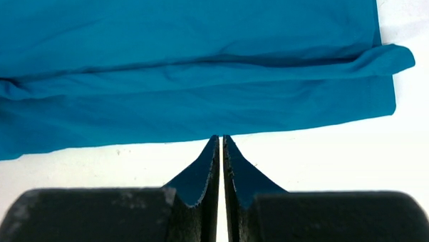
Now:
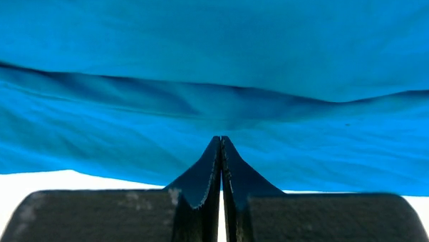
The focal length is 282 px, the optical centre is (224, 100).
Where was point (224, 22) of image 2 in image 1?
[151, 23]
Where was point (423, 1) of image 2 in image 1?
out of view
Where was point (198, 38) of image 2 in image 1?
[141, 32]
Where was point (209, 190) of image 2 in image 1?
on the gripper
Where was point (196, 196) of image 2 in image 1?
on the gripper
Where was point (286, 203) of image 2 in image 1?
on the gripper
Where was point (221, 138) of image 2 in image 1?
on the gripper
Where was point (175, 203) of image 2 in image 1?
on the gripper
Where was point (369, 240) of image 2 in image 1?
on the gripper
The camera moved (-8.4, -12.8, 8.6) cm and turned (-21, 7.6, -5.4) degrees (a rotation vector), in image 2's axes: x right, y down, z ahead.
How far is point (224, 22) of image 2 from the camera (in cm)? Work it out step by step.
Same point in image 1: (151, 23)
Lens distortion: small
Without the rotation = (151, 23) rotated by (21, -7.6, 5.4) degrees = (104, -126)
Disparity in y = -126 − 22 = -148 px
Pixels from centre = -126 − 100 = -226 px
Depth = (focal length × move down − pixels from centre × move ahead) / disparity = (282 × (-12.8) − (-226) × 8.6) / (-148) = (-3609.6 − (-1943.6)) / (-148) = -1666 / (-148) = 11.3 cm
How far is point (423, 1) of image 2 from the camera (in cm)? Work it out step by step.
Same point in image 1: out of view, so can't triangulate
Estimated depth ≈ 10.2 cm
